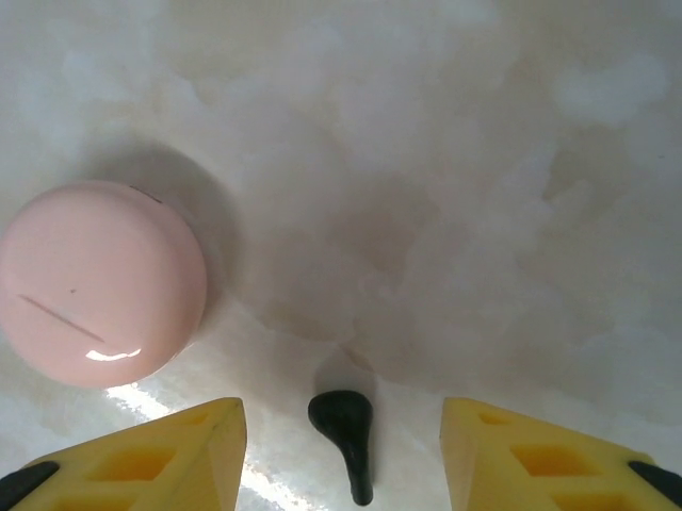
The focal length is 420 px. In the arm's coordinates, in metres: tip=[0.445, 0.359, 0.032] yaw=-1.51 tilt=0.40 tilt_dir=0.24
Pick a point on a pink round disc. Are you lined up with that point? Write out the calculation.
Pink round disc: at (102, 268)
Spot straight below the gripper: (346, 401)
Offset right in the image ≈ -0.054 m
Offset up in the image ≈ 0.033 m
Image right, in the arm's axes = (cos(yaw), sin(yaw)) = (cos(-1.51), sin(-1.51)) = (0.061, -0.998)
Image up, in the arm's axes = (-sin(yaw), cos(yaw)) = (0.998, 0.061)
Move = offset right · image right + offset up · image up = -0.054 · (0.061, -0.998) + 0.033 · (0.998, 0.061) = (0.030, 0.056) m
Goal = tip + move = (0.445, 0.359) + (0.030, 0.056) = (0.475, 0.415) m
Distance to move = √(0.030² + 0.056²) = 0.064 m
Lined up (within 0.02 m)? 0.064 ≥ 0.02, so no
